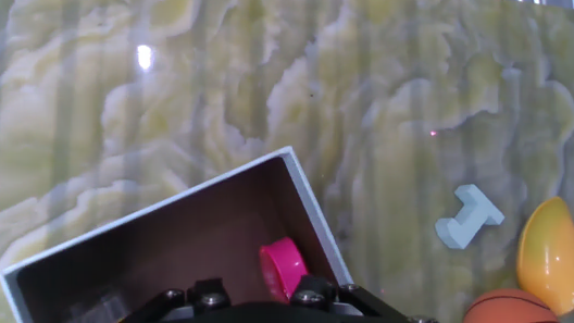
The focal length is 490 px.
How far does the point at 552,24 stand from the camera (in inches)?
16.02

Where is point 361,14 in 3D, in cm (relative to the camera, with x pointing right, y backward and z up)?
(5.4, -35.7, 10.7)

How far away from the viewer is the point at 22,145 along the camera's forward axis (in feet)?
0.916

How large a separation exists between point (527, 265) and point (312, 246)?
16.6 cm

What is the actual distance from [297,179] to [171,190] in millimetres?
89

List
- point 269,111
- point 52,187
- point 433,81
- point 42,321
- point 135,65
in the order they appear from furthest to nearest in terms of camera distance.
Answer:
point 433,81
point 269,111
point 135,65
point 52,187
point 42,321

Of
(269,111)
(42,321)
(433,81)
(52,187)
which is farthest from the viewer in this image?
(433,81)

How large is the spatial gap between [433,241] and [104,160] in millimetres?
225

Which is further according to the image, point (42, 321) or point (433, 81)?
point (433, 81)

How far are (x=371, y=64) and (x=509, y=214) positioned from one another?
14.9cm

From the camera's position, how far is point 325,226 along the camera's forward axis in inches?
9.82

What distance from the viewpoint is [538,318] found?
0.298 metres

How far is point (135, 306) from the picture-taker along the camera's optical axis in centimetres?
28.2

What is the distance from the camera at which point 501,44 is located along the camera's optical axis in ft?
1.277

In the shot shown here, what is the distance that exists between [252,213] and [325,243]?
0.071 m

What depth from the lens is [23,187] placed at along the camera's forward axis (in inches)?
10.88

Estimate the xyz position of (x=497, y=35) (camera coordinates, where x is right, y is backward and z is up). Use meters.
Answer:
(0.164, -0.389, 0.099)

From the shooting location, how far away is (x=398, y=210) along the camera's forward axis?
0.343m

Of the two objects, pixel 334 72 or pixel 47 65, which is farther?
pixel 334 72

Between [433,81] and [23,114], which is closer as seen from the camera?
[23,114]

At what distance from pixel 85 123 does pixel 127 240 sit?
0.245 ft

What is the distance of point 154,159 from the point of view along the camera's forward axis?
0.300 m

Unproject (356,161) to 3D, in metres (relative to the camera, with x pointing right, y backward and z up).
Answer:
(0.047, -0.339, 0.000)
